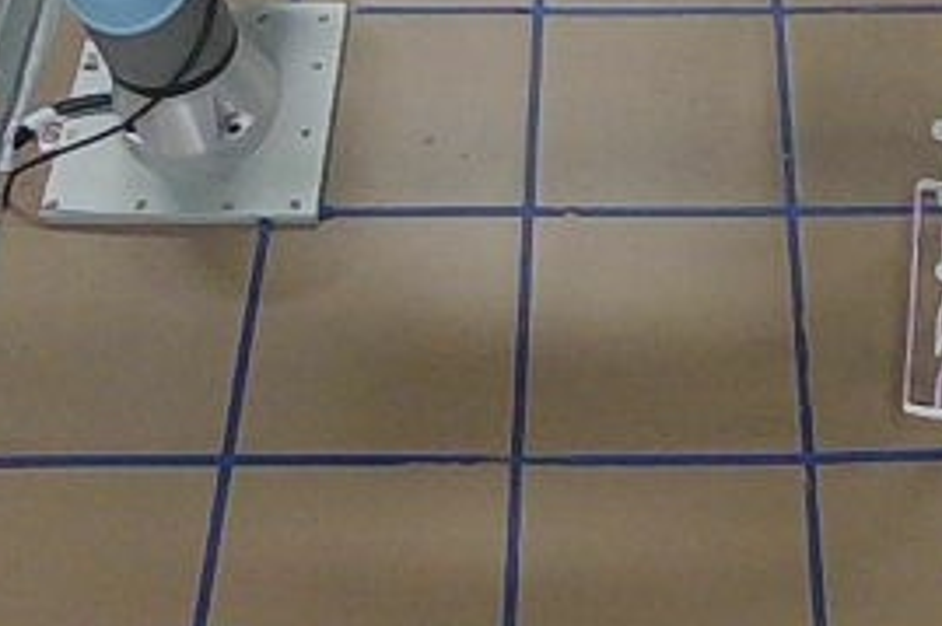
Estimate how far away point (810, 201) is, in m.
1.184
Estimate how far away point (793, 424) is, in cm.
107.5
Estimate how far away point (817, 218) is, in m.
1.174
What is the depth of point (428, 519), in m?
1.036
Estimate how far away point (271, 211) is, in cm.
117.6
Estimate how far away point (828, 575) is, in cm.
101.2
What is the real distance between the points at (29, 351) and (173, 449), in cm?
16.9
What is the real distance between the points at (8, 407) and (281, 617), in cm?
30.9
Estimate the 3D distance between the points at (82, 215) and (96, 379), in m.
0.168
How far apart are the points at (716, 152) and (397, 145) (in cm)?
30.1
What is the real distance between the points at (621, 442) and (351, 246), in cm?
31.0
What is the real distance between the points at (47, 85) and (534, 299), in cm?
53.3
